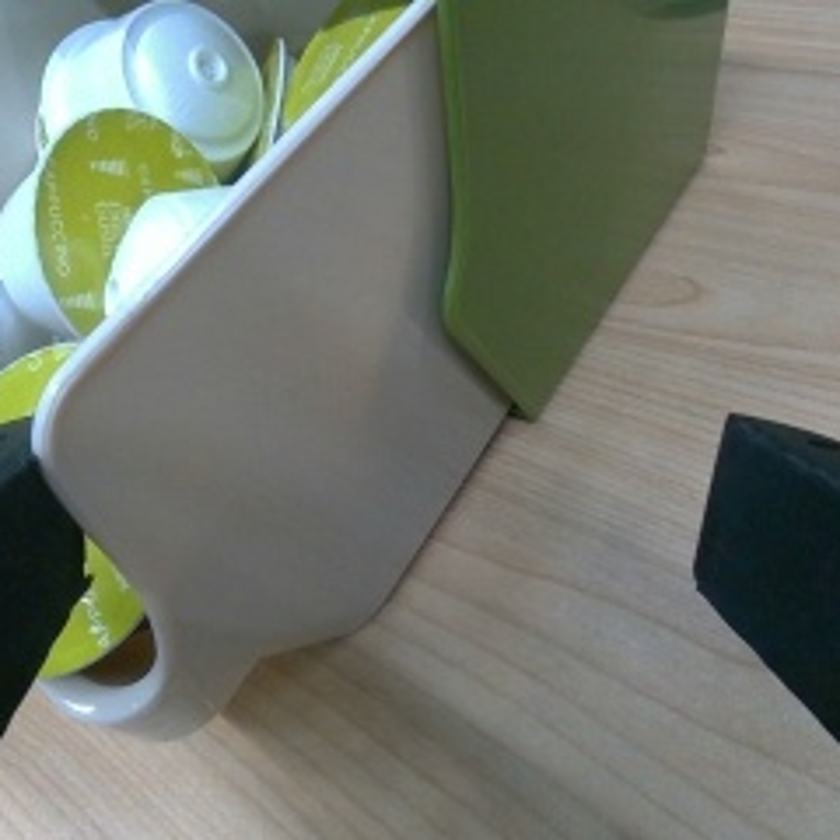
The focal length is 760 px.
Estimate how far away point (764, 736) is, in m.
0.141
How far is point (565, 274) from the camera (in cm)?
17.5
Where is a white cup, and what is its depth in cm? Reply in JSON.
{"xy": [162, 61], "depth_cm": 17.2}
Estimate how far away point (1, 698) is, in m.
0.070
